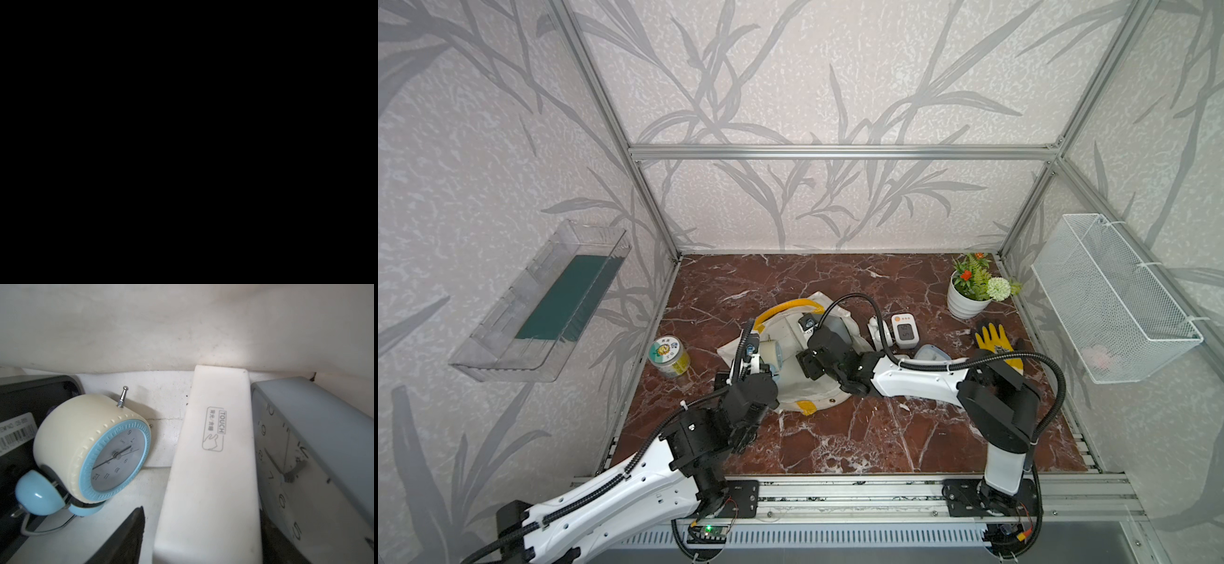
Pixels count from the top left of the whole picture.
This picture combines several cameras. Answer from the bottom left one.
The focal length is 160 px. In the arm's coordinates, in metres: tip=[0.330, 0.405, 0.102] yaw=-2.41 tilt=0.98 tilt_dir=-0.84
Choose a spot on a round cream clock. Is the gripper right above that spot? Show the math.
Round cream clock: at (74, 434)
Where the gripper would land: (196, 515)
Offset right in the picture: about -0.090 m
Offset up in the picture: about 0.048 m
Picture right, in the arm's axes = (cos(yaw), sin(yaw)) = (cos(-2.41), sin(-2.41)) = (-0.744, -0.668)
Picture up, in the arm's axes = (-sin(yaw), cos(yaw)) = (0.668, -0.744)
Move = offset right * picture right + offset up * picture up = -0.090 * (-0.744, -0.668) + 0.048 * (0.668, -0.744) = (0.099, 0.024) m
Goal = tip + move = (0.330, 0.405) + (0.099, 0.024) = (0.429, 0.429) m
Length of the move = sqrt(0.099^2 + 0.024^2) = 0.102 m
Lined up (within 0.02 m)? 0.102 >= 0.02, so no
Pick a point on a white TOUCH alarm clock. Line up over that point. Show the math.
White TOUCH alarm clock: at (214, 453)
Where the gripper would land: (196, 515)
Offset right in the picture: about 0.010 m
Offset up in the picture: about 0.029 m
Picture right, in the arm's axes = (cos(yaw), sin(yaw)) = (cos(-2.41), sin(-2.41)) = (-0.744, -0.668)
Picture up, in the arm's axes = (-sin(yaw), cos(yaw)) = (0.668, -0.744)
Move = offset right * picture right + offset up * picture up = 0.010 * (-0.744, -0.668) + 0.029 * (0.668, -0.744) = (0.012, -0.028) m
Goal = tip + move = (0.330, 0.405) + (0.012, -0.028) = (0.342, 0.377) m
Length of the move = sqrt(0.012^2 + (-0.028)^2) = 0.030 m
Lined up already (within 0.02 m)? 0.030 >= 0.02, so no
